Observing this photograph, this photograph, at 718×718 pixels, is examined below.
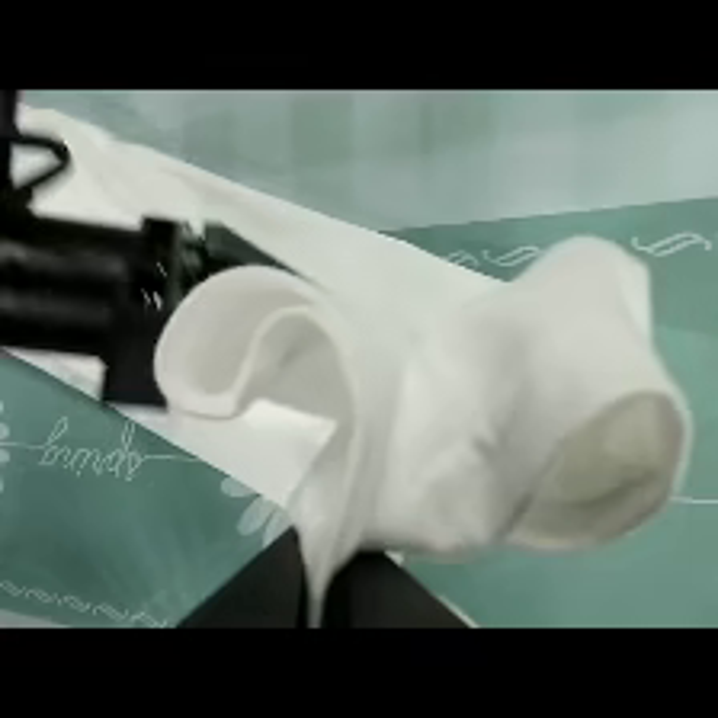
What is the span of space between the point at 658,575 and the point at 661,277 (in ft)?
0.452

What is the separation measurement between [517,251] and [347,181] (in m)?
0.106

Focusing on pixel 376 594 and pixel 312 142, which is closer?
pixel 376 594

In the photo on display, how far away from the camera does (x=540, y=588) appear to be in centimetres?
36.9

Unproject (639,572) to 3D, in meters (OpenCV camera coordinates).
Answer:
(0.154, 0.081, 0.346)

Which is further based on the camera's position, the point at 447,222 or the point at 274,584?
the point at 447,222

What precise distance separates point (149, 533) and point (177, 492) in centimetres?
4.0

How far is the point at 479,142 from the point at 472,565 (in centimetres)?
21.8

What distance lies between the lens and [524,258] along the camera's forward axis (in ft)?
1.198

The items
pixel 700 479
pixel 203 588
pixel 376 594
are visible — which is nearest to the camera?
pixel 376 594

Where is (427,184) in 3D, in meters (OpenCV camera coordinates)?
(0.062, -0.114, 0.389)

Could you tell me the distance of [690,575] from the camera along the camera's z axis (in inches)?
13.19

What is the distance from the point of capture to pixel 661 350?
0.338 meters

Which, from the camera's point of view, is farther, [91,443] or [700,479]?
[91,443]

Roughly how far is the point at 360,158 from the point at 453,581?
23.6 cm

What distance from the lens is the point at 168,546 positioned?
19.10 inches

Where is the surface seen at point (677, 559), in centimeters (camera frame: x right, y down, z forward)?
(16.7, 7.3, 33.7)

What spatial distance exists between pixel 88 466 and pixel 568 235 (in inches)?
13.77

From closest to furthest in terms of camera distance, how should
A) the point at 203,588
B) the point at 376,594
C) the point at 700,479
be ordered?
the point at 376,594 → the point at 700,479 → the point at 203,588

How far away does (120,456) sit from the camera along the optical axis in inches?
19.84

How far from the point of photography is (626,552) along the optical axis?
34.8 cm

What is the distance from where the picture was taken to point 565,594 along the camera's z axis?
36.4 cm

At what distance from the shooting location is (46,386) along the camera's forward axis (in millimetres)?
534
